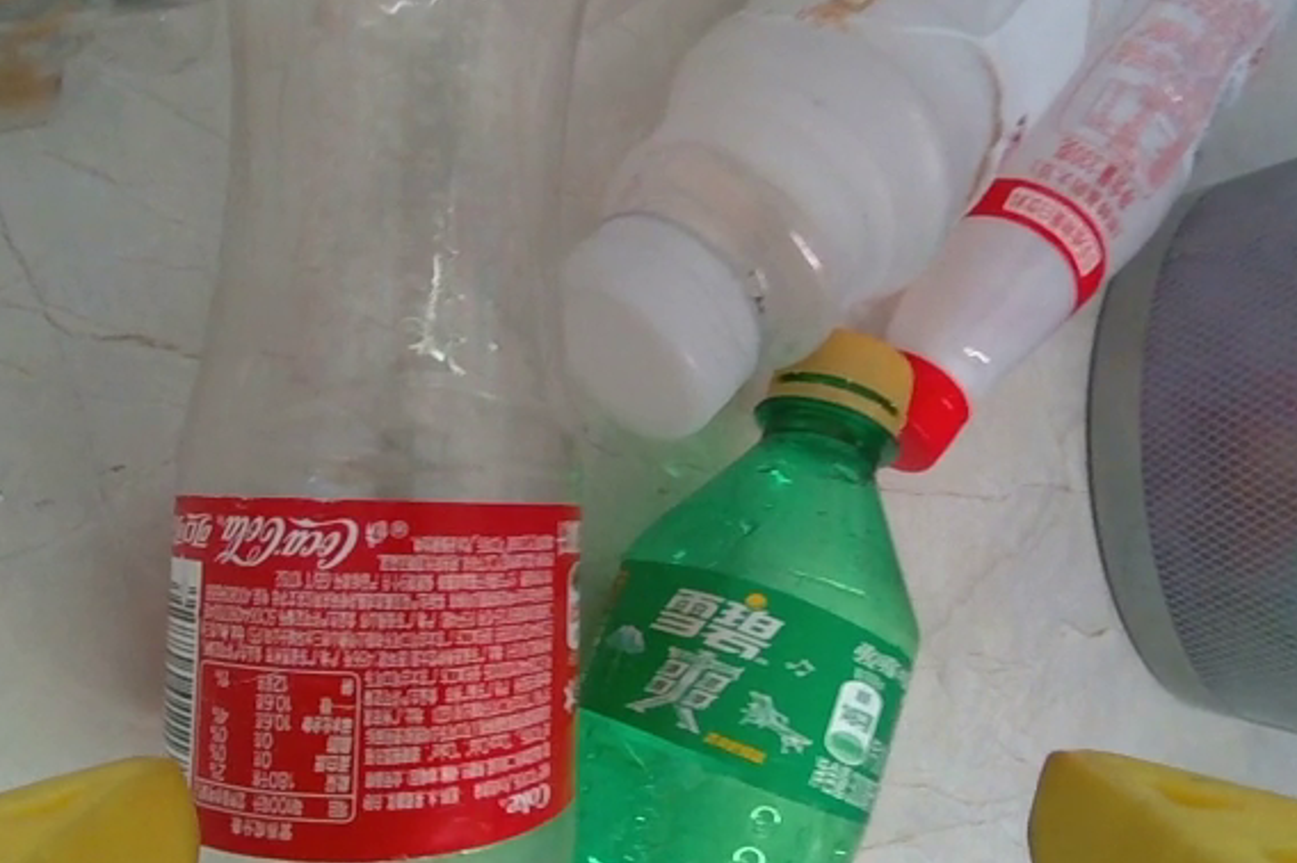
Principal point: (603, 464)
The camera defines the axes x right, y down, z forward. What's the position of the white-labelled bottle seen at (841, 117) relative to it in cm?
[4.3, -6.2, 16.1]
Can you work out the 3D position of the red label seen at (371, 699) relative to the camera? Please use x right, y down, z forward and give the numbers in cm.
[-2.9, 2.9, 11.2]
